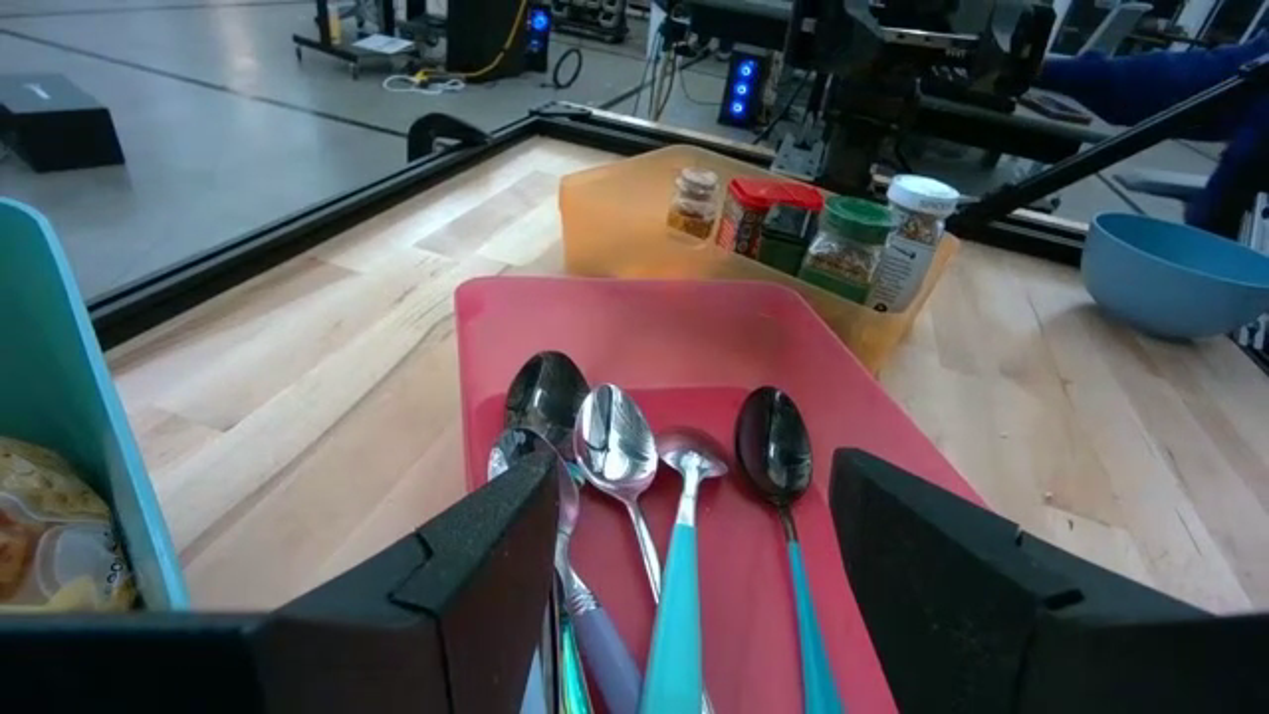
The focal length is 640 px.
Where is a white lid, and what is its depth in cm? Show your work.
Position in the image: (922, 195)
Edge pixels: (890, 186), (955, 203)
Size in pixels = √((955 − 890)² + (203 − 186)²) = 67 px
Real size ≈ 3.8 cm
Depth = focal length × real size / size in pixels = 640 × 3.8 / 67 = 36.3 cm
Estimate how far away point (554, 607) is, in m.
0.236
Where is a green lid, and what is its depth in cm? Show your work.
Position in the image: (857, 219)
Edge pixels: (826, 211), (891, 228)
Size in pixels = √((891 − 826)² + (228 − 211)²) = 67 px
Real size ≈ 3.7 cm
Depth = focal length × real size / size in pixels = 640 × 3.7 / 67 = 35.3 cm
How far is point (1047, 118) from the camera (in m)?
1.079
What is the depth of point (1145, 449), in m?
0.404
